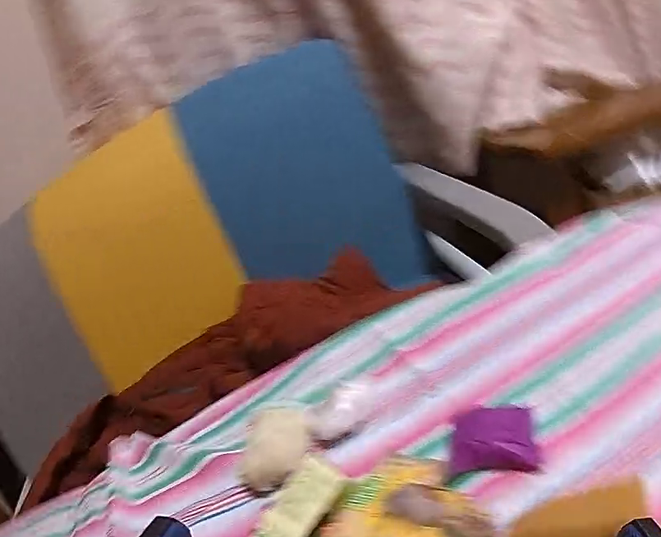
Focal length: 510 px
Q: Determine whether point (222, 249) is positioned at a distance of less than 50 cm from the camera.
(A) No
(B) Yes
A: (A)
Q: Which sits further from the lens, point (106, 253) or point (154, 443)?
(A) point (154, 443)
(B) point (106, 253)
A: (B)
Q: Kindly provide the distance between point (106, 253) and point (222, 249).
(A) 48.9 cm
(B) 25.2 cm
A: (B)
Q: In this image, which is closer: point (354, 360) or point (68, 224)?
(A) point (68, 224)
(B) point (354, 360)
A: (B)
